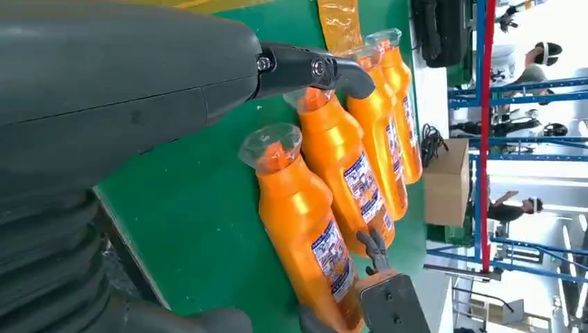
How far apart are the spot at (375, 104) and the spot at (358, 204) in real space, point to point, in centimeters?
15.2
am i right that the spot at (341, 159) is further from camera than the spot at (309, 217)
(Y/N)
Y
how far away is the spot at (308, 245) from the spot at (309, 217)
Measure in centimeters.
3.1
Which is further off, the spot at (358, 204) or the spot at (375, 104)?
spot at (375, 104)
Would you say the spot at (272, 179) is behind the spot at (323, 171), depth-wise, from the camera's view? (Y/N)
N
Depth estimate for the spot at (308, 245), please. Measure in centimeters.
30.2
What is the true 3D distance from the spot at (341, 159) to the spot at (323, 171), in centimeters?
2.5
